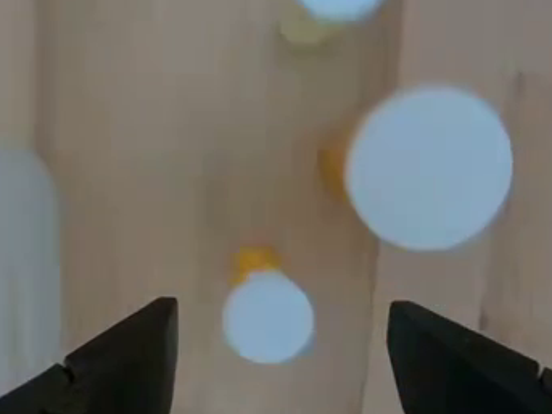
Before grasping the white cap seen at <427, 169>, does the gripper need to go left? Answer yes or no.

no

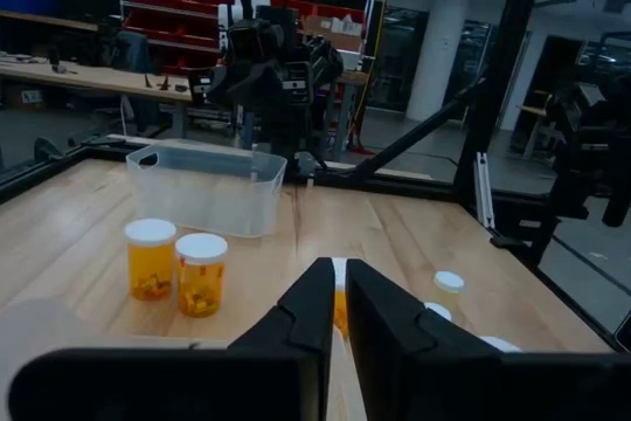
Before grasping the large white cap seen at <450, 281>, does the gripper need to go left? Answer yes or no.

no

